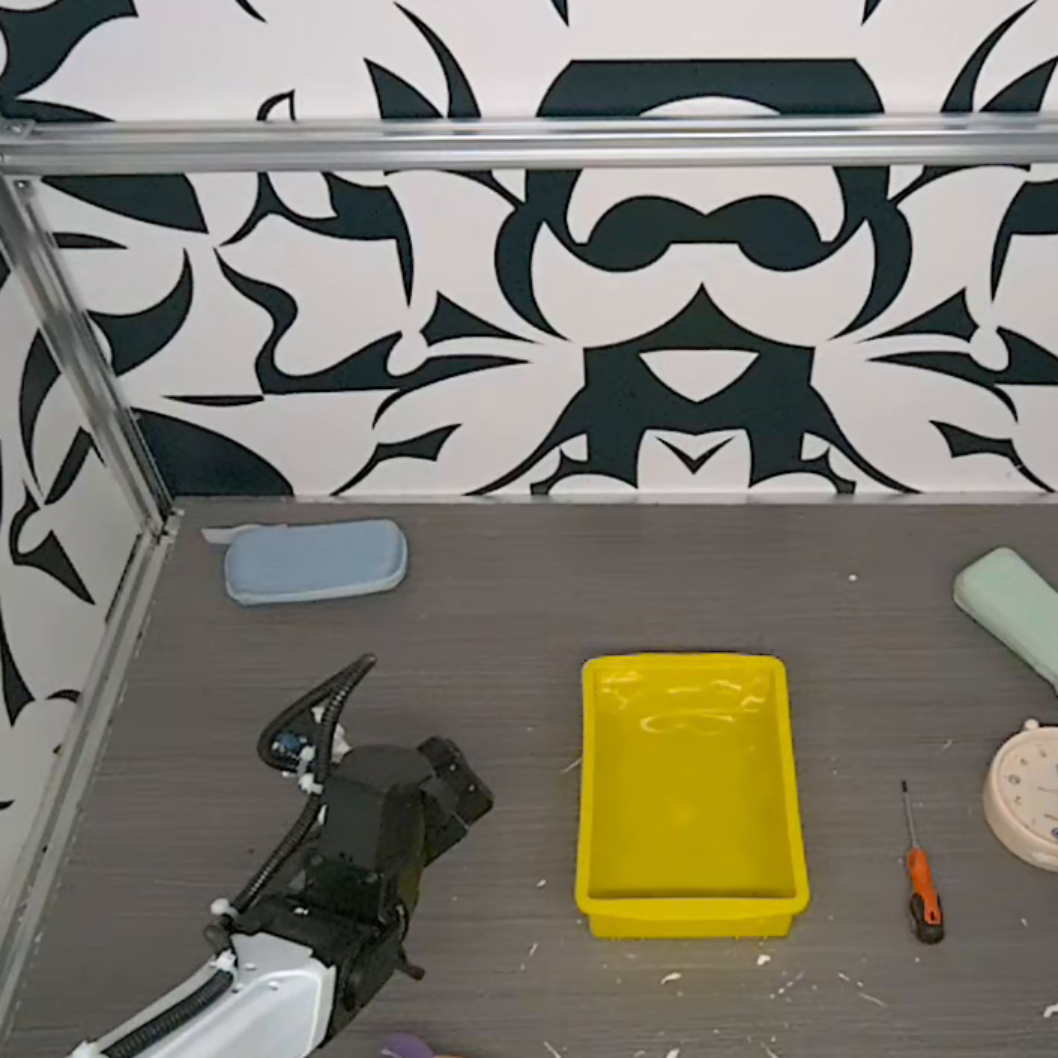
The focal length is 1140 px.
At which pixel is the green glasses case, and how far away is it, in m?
(1012, 595), 1.127 m
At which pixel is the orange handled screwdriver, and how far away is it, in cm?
(926, 912), 91.4 cm
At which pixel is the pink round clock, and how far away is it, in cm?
(1057, 798), 98.0 cm
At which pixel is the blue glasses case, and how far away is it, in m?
(313, 559), 1.146 m
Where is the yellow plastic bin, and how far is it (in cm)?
(690, 822), 99.3 cm
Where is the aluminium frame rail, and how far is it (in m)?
(5, 145), 0.939 m
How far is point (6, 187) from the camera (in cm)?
96.5
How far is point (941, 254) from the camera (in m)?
1.062
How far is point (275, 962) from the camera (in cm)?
61.5
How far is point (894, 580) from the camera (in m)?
1.167
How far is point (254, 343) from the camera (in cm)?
112.8
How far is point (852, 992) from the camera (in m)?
0.897
